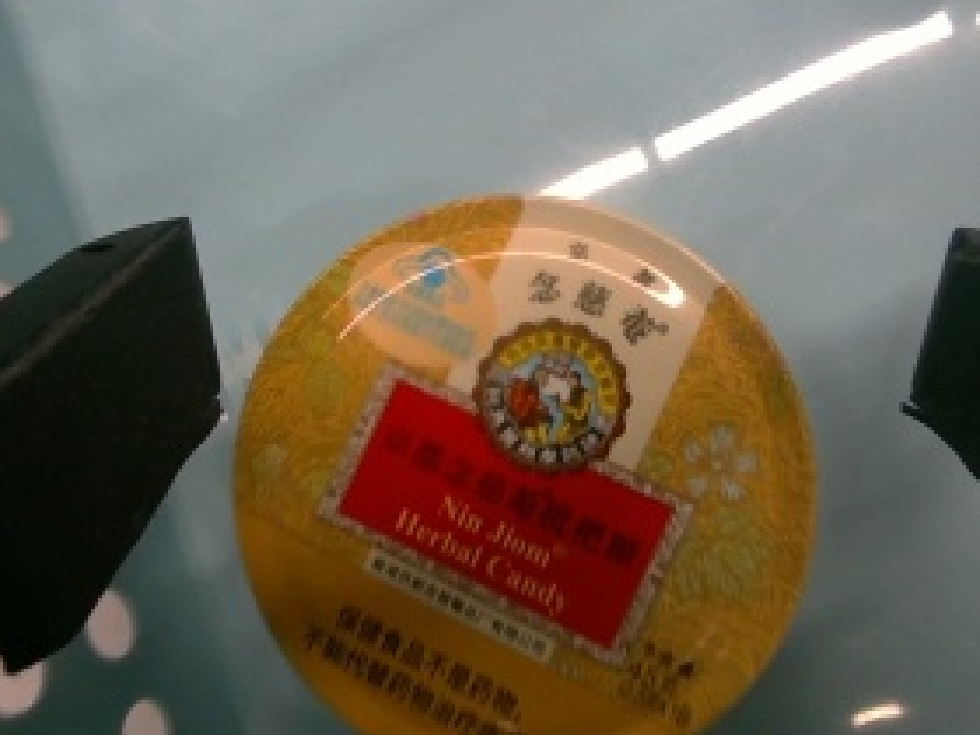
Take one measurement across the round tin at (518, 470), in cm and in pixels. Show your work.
Physical size ~ 6.9 cm
Opposite edges: (236, 470), (810, 470)
Size in pixels = 810 - 236 = 574 px
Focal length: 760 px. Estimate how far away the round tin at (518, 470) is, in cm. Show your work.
Depth = focal length * physical size / size in pixels = 760 * 6.9 / 574 = 9.1 cm
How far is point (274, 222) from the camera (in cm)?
12.3
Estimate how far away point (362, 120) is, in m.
0.12
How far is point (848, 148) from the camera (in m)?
0.11
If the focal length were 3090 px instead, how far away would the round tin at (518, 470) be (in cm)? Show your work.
Depth = focal length * physical size / size in pixels = 3090 * 6.9 / 574 = 37.1 cm
